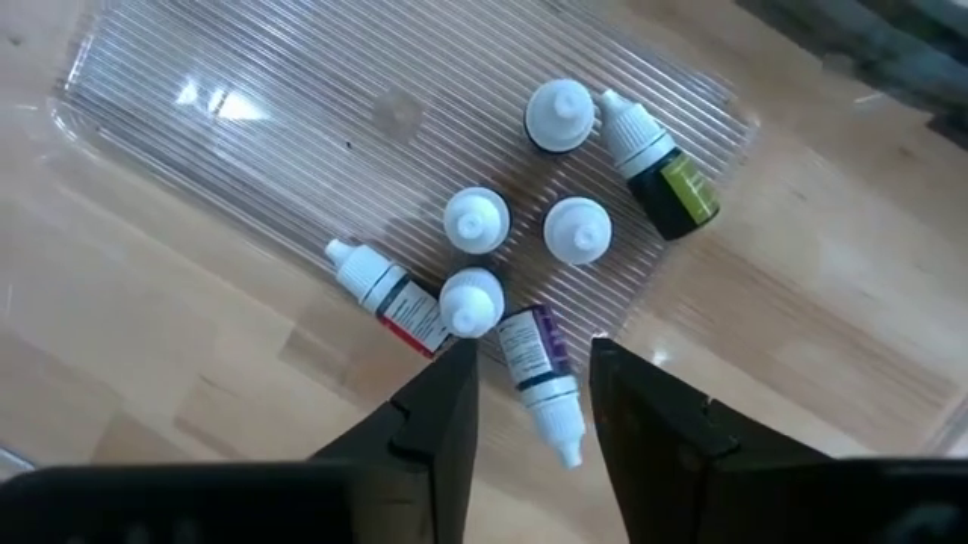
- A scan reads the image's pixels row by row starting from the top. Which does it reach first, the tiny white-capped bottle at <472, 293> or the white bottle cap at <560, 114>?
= the white bottle cap
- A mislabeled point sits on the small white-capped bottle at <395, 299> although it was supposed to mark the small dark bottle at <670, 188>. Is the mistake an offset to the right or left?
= left
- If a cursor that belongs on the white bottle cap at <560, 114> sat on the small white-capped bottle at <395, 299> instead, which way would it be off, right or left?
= left
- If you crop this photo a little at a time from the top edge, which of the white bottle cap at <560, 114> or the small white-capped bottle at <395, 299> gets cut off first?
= the white bottle cap
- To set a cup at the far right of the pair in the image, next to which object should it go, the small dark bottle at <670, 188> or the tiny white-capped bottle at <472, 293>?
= the small dark bottle
